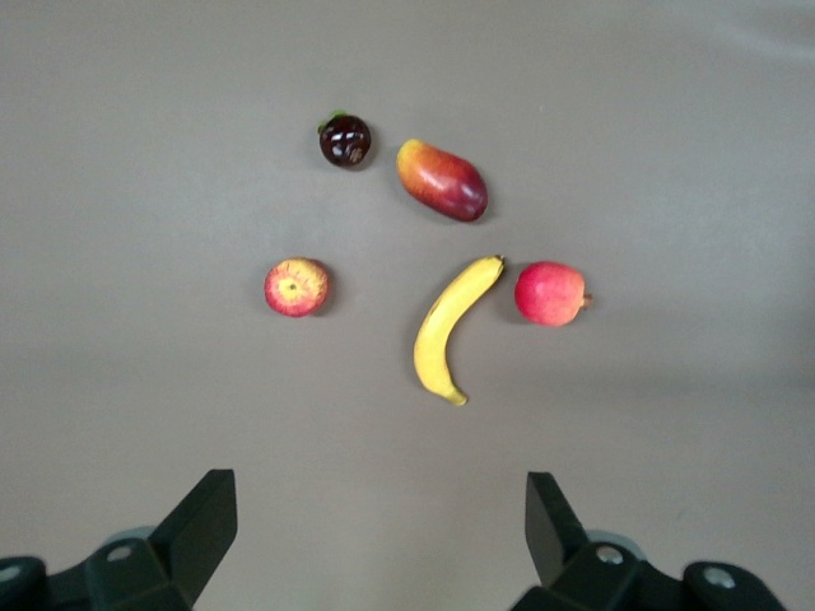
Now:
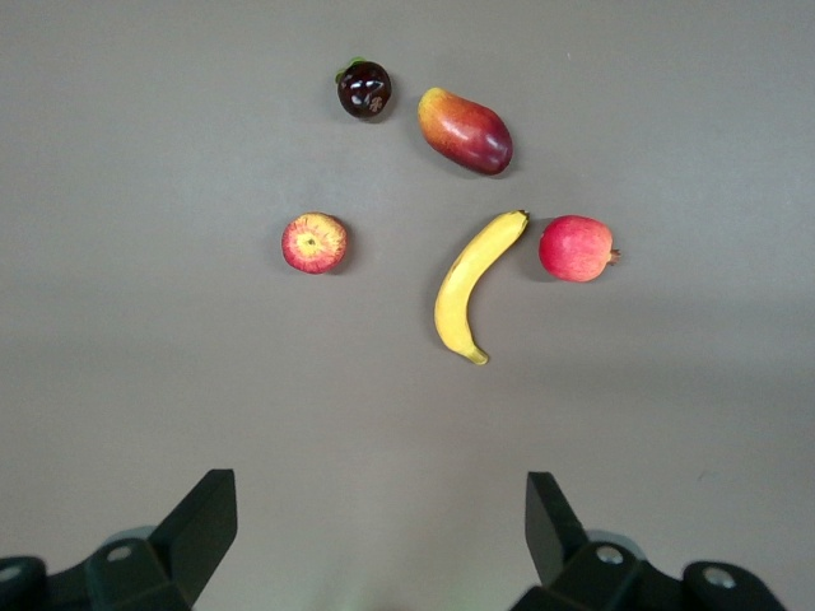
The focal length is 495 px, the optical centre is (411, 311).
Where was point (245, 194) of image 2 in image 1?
[229, 238]
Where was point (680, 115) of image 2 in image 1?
[648, 165]
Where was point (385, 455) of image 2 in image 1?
[366, 494]
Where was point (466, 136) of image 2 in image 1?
[442, 186]
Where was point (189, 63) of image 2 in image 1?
[177, 113]
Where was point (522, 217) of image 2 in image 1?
[498, 262]
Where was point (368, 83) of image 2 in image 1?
[348, 135]
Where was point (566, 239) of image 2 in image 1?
[539, 286]
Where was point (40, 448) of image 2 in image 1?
[20, 488]
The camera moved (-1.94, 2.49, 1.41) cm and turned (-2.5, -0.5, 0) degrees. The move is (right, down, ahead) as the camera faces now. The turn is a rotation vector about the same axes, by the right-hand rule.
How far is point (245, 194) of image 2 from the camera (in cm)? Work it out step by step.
Same point in image 1: (229, 238)
Lens distortion: small
Corrected for the turn = (229, 238) rotated by (2.5, 0.5, 0) degrees = (233, 216)
Parallax in y = 216 − 194 = 22 px
Pixels from centre = 216 − 311 = -95 px
Depth = (focal length × move down − pixels from centre × move ahead) / parallax = (495 × 2.49 − (-95) × 1.41) / 22 = (1232.55 − (-133.95)) / 22 = 1366.5 / 22 = 62.1 cm
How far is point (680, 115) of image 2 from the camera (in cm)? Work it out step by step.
Same point in image 1: (648, 165)
Lens distortion: small
Corrected for the turn = (648, 165) rotated by (2.5, 0.5, 0) degrees = (657, 141)
Parallax in y = 141 − 115 = 26 px
Pixels from centre = 141 − 311 = -170 px
Depth = (focal length × move down − pixels from centre × move ahead) / parallax = (495 × 2.49 − (-170) × 1.41) / 26 = (1232.55 − (-239.7)) / 26 = 1472.25 / 26 = 56.6 cm
